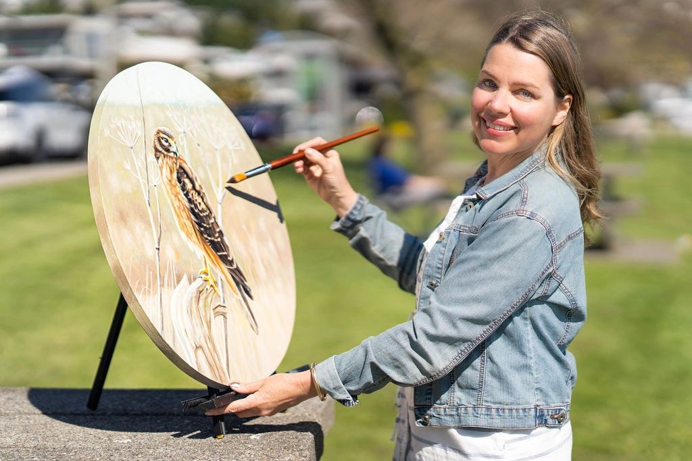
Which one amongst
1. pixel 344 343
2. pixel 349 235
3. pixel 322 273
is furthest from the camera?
pixel 322 273

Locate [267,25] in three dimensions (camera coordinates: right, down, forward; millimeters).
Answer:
(-7157, -18776, 70000)

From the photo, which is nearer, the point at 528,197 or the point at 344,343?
the point at 528,197

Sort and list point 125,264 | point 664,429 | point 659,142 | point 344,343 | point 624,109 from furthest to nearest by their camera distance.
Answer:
point 624,109, point 659,142, point 344,343, point 664,429, point 125,264

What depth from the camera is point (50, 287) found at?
686 centimetres

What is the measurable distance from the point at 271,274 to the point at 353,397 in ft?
2.13

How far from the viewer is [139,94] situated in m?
2.06

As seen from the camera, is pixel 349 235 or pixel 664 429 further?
pixel 664 429

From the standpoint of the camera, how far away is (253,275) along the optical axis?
2291mm

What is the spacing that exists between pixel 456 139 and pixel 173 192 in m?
27.8

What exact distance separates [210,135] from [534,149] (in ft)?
3.26

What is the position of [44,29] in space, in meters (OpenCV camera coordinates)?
(-7.65, -5.10, 19.34)

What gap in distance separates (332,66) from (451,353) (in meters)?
32.0

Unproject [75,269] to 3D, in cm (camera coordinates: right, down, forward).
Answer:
(-265, 38, 746)

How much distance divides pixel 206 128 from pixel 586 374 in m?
3.62

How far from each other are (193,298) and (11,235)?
7.64 metres

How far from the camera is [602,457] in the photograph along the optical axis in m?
3.95

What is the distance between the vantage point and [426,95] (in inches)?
525

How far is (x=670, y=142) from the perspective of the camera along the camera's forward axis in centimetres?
2934

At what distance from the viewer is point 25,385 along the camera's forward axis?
4703 mm

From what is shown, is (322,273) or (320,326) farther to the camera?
(322,273)

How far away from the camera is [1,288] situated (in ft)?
22.4

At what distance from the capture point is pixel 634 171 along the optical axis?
35.5 feet
